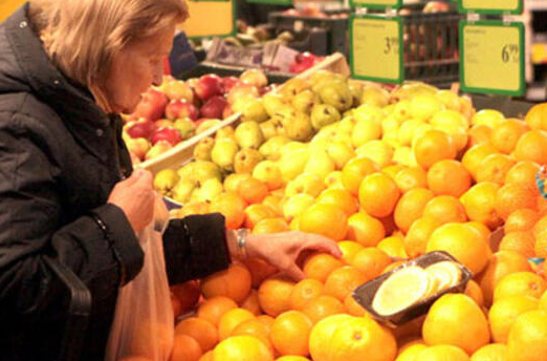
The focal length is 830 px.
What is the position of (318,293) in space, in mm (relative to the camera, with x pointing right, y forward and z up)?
(116, 2164, -294)

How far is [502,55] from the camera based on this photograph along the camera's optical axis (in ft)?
10.8

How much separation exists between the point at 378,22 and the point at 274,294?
183 cm

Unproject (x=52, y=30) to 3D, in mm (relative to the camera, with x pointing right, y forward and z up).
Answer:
(-462, 1741, 313)

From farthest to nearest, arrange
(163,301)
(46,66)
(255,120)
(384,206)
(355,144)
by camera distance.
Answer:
(255,120) > (355,144) > (384,206) > (163,301) > (46,66)

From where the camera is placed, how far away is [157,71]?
1.90m

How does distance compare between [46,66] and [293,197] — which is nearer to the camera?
[46,66]

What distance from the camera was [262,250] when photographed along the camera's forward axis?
2316mm

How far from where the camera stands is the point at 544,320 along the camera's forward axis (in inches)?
64.0

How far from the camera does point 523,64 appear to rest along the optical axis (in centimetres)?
320

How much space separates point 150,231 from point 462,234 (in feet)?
2.49

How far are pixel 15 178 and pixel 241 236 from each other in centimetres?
86

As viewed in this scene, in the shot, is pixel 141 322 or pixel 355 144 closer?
pixel 141 322

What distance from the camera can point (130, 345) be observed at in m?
1.92

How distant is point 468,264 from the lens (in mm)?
2014

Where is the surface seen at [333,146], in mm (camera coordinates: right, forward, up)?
(230, 3176, 130)

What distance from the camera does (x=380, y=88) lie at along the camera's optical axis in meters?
4.01

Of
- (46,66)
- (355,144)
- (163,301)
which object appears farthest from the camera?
(355,144)

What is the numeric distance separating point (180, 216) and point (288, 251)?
0.62 metres

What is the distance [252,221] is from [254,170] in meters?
0.73

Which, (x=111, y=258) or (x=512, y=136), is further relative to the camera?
(x=512, y=136)

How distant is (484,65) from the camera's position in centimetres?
333

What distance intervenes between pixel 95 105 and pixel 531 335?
3.28 ft
